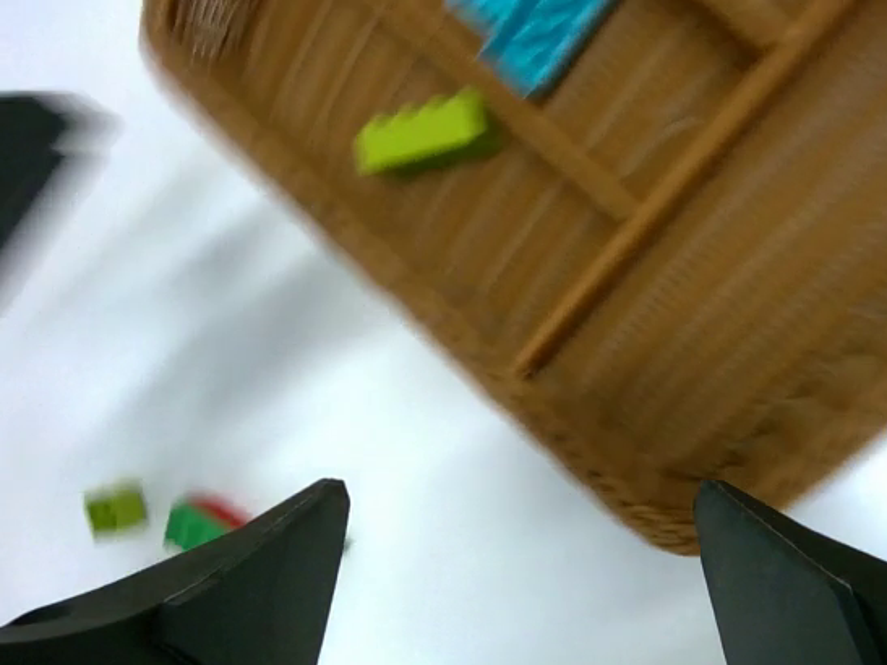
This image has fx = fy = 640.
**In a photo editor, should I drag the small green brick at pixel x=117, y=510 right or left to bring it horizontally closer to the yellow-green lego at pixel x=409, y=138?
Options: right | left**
right

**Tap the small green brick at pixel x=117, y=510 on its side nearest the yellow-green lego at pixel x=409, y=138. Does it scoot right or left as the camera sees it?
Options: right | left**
left

